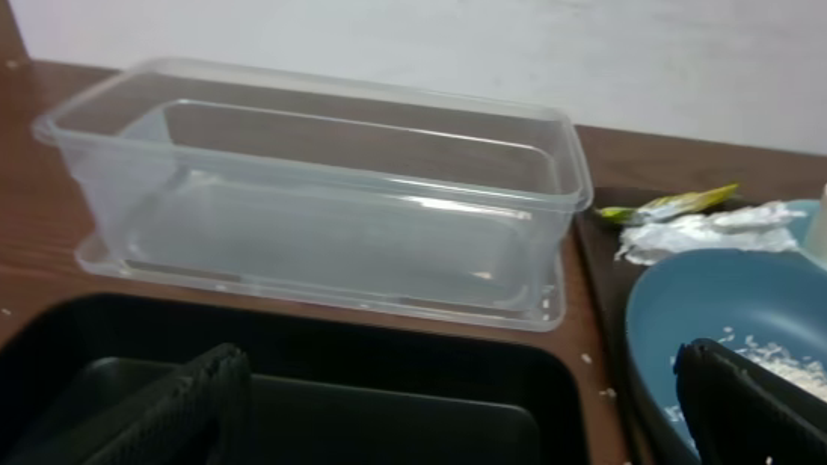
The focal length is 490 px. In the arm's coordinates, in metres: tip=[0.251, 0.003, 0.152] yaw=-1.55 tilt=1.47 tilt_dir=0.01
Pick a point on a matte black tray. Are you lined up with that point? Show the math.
Matte black tray: pixel (375, 394)
Spot straight below the gripper: below the image
Gap right in the image ≈ -0.024 m
Gap up in the image ≈ 0.108 m
Image right, in the arm's axes = (cos(yaw), sin(yaw)) = (cos(-1.55), sin(-1.55)) = (0.021, -1.000)
Image up, in the arm's axes = (-sin(yaw), cos(yaw)) = (1.000, 0.021)
Move = gap right × image right + gap up × image up = -0.024 × (0.021, -1.000) + 0.108 × (1.000, 0.021) = (0.107, 0.026) m
New position = tip + move = (0.251, 0.003) + (0.107, 0.026) = (0.358, 0.029) m
Length of the move = √(0.107² + 0.026²) = 0.110 m
Lined up (within 0.02 m)? 0.110 ≥ 0.02, so no
